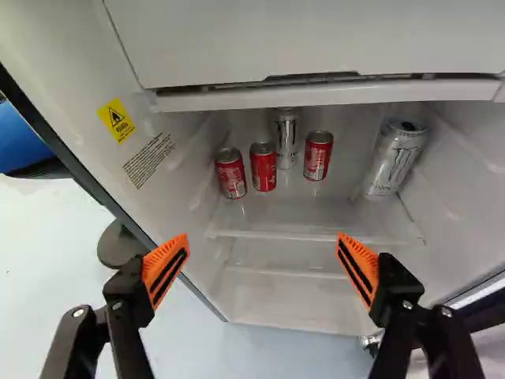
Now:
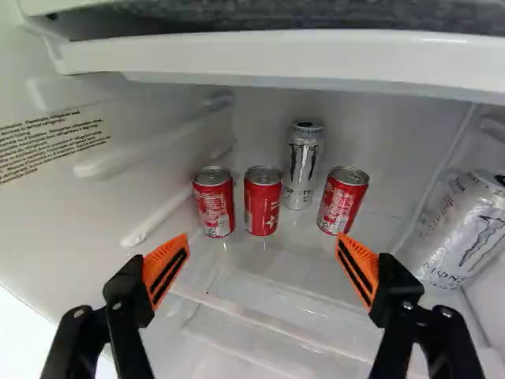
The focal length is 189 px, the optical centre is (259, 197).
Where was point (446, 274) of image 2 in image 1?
[383, 187]
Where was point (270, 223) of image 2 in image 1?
[272, 181]
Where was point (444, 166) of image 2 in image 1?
[384, 117]
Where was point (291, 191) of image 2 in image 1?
[282, 156]
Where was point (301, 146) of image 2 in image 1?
[283, 122]
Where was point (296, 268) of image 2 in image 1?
[293, 212]
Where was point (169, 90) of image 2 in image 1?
hidden
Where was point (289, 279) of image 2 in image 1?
[289, 221]
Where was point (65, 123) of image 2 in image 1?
[159, 140]
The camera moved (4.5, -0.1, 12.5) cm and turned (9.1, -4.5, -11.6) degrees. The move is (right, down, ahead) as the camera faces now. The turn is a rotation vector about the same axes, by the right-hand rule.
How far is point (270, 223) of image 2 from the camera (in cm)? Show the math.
Same point in image 1: (272, 181)
Lens distortion: small
Without the rotation = (272, 181) rotated by (-9.1, 4.5, 11.6) degrees = (287, 215)
Disparity in x = 287 - 270 = 17 px
Pixels from centre = 287 - 259 = 28 px
Depth = (focal length * move right - pixels from centre * move ahead) / disparity = (189 * 4.5 - 28 * 12.5) / 17 = (850.5 - 350) / 17 = 500.5 / 17 = 29.4 cm
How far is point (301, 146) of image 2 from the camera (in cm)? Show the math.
Same point in image 1: (283, 122)
Lens distortion: small
Without the rotation = (283, 122) rotated by (-9.1, 4.5, 11.6) degrees = (308, 161)
Disparity in y = 161 - 146 = 15 px
Pixels from centre = 161 - 197 = -36 px
Depth = (focal length * move down - pixels from centre * move ahead) / disparity = (189 * (-0.1) - (-36) * 12.5) / 15 = (-18.9 - (-450)) / 15 = 431.1 / 15 = 28.7 cm
